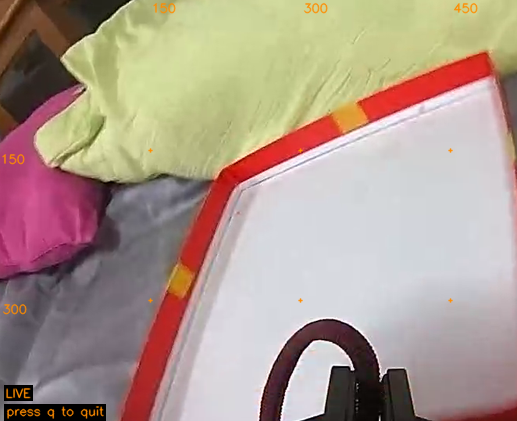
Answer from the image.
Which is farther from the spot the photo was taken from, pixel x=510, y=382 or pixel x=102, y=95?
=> pixel x=102, y=95
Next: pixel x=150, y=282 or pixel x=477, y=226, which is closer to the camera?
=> pixel x=477, y=226
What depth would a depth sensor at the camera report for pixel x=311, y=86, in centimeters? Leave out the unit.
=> 41.1
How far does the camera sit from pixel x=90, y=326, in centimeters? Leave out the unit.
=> 52.3
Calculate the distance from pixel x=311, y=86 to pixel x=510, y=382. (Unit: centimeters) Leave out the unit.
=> 31.0
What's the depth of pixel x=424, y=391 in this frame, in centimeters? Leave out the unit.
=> 18.9
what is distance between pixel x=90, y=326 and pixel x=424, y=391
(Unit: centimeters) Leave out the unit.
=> 43.3
